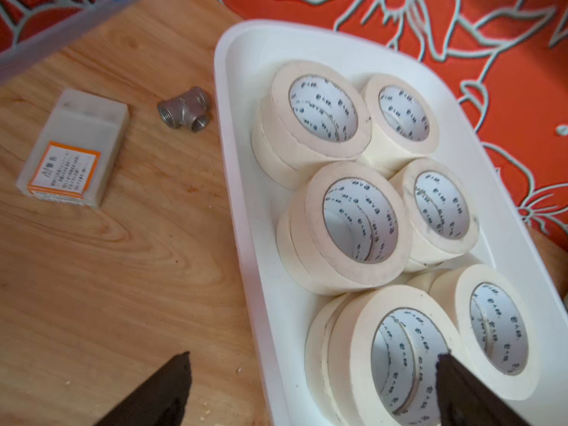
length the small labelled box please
9.9 cm
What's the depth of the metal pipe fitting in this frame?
26.2 cm
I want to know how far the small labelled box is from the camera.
20.6 cm
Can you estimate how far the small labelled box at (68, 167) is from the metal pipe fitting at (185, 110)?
11.0 cm
